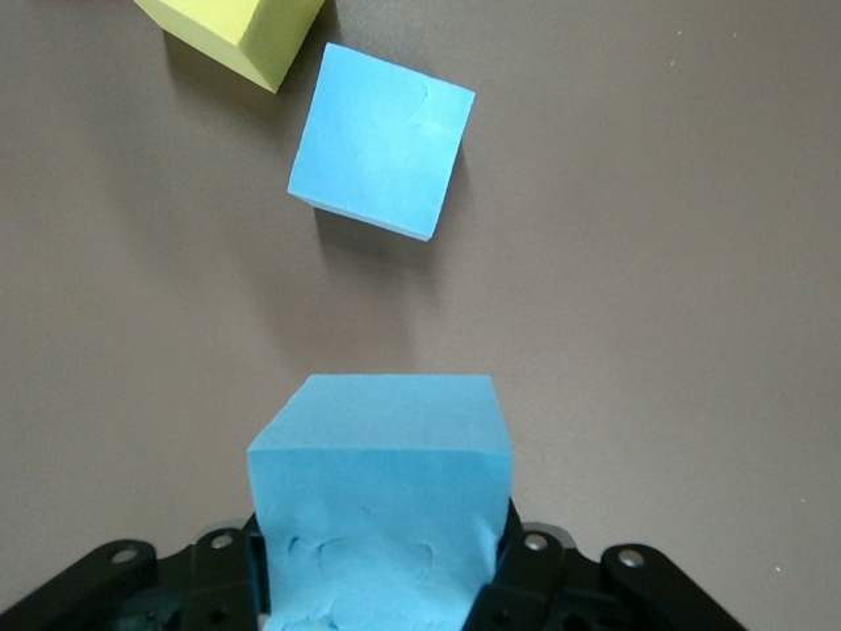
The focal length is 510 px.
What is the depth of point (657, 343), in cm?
27.5
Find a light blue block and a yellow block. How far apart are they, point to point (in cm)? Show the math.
Light blue block: pixel (384, 130), depth ≈ 19.9 cm
Yellow block: pixel (252, 36), depth ≈ 19.9 cm
Offset across the image ≈ 6.4 cm
Depth offset = 19.9 - 19.9 = 0.0 cm
Total distance = √(offset across the image² + depth offset²) = √(6.4² + 0.0²) = 6.4 cm
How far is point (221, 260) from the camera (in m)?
0.261
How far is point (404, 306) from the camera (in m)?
0.267
